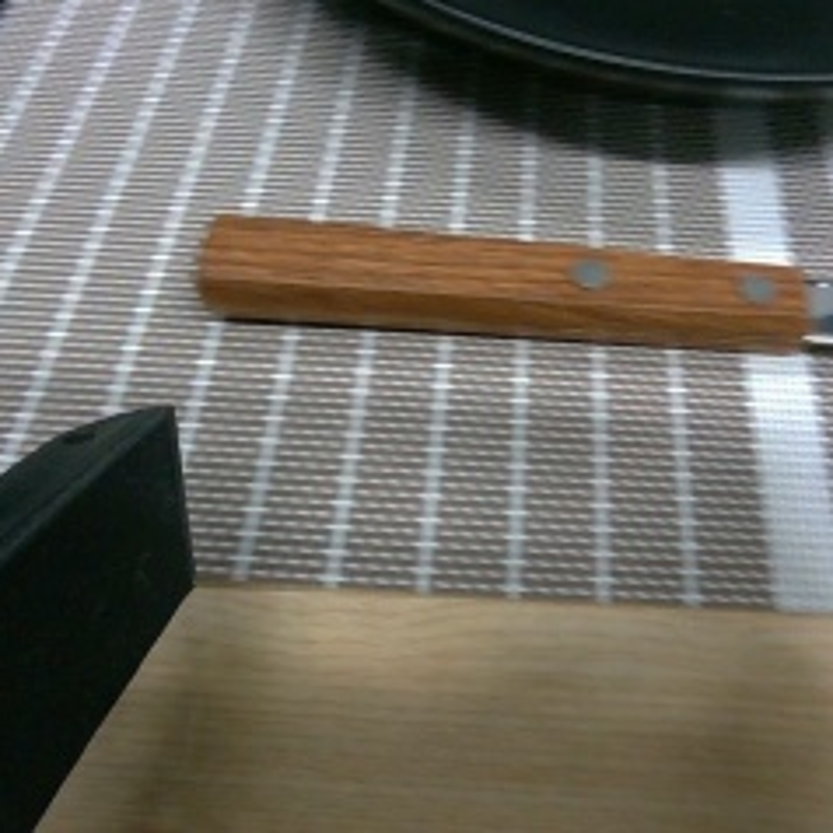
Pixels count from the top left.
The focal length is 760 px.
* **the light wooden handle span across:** 1.4 centimetres
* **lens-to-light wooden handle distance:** 11.8 centimetres
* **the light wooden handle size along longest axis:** 9.5 centimetres
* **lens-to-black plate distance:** 13.8 centimetres
